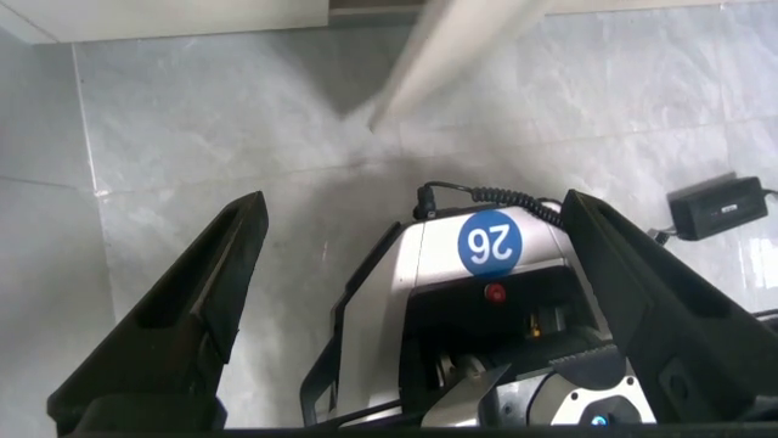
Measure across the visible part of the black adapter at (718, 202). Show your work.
Real size ≈ 10.9 cm
Edge pixels: (712, 184), (728, 228)
Size in pixels = √((728 - 712)² + (228 - 184)²) = 47 px
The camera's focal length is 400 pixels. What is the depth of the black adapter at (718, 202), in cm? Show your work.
Depth = focal length · real size / size in pixels = 400 · 10.9 / 47 = 92.8 cm
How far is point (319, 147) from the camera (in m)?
0.775
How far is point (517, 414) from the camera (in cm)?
36.7
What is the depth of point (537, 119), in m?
0.863
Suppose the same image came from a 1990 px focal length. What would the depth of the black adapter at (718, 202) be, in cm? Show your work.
Depth = focal length · real size / size in pixels = 1990 · 10.9 / 47 = 461.5 cm
